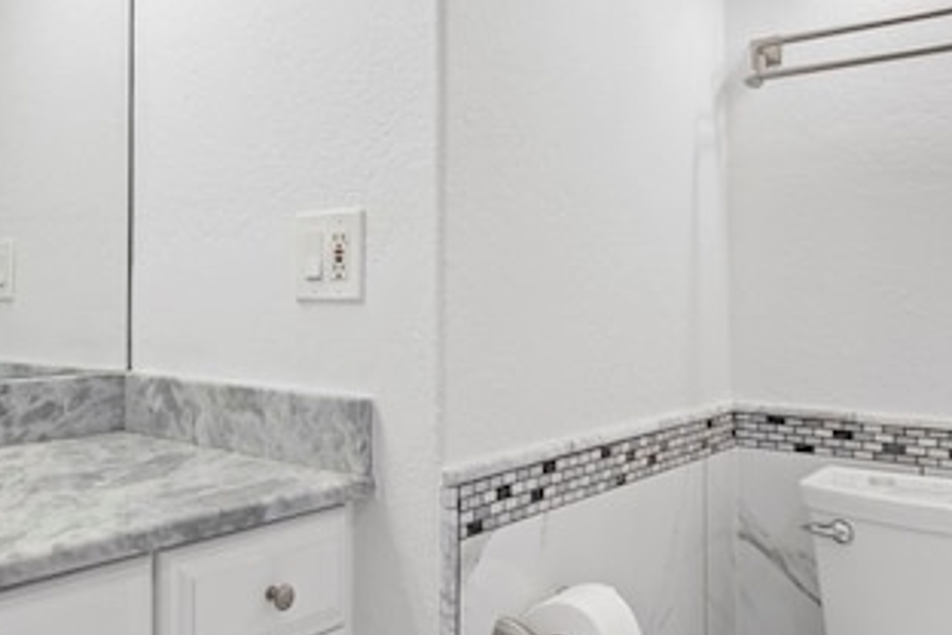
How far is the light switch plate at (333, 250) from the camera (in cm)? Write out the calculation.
Edge pixels: (329, 209), (329, 302)
Physical span ~ 12.4 cm
Span in pixels = 302 - 209 = 93 px
Focal length ~ 930 px
Distance = focal length * physical span / span in pixels = 930 * 12.4 / 93 = 124.0 cm
